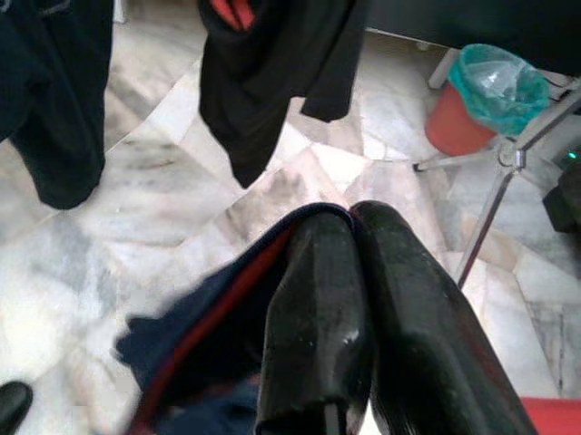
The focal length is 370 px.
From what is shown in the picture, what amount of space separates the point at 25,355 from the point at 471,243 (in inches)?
36.93

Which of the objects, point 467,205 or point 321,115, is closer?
point 321,115

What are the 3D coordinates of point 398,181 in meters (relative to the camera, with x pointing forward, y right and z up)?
(1.091, 0.319, 0.092)

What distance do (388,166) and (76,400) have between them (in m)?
0.948

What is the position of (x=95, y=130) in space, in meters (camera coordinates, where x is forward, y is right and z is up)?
(0.716, -0.384, 0.162)

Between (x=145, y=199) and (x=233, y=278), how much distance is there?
0.848m

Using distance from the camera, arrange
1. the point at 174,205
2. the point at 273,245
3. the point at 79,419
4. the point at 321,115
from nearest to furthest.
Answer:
1. the point at 273,245
2. the point at 321,115
3. the point at 79,419
4. the point at 174,205

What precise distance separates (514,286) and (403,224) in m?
1.085

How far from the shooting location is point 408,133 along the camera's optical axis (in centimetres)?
121.8

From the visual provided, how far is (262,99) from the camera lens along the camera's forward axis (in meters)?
0.515

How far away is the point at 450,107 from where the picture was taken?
1.095 meters

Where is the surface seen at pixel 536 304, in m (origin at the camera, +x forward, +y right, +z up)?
(0.964, 0.647, -0.244)

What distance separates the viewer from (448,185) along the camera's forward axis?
44.50 inches

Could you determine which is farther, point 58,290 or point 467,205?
point 467,205

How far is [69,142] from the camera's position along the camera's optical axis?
64.3cm

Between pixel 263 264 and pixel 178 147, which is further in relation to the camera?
pixel 178 147

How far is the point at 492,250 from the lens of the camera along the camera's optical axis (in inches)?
40.55

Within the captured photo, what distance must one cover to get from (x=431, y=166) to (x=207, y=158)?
0.654m

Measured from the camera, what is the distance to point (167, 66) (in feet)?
3.674

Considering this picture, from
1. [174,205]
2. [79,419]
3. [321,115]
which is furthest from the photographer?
[174,205]

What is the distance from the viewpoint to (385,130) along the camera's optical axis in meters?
1.202

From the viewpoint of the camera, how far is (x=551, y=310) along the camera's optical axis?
0.965 metres

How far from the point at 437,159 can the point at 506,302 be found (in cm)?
47.5
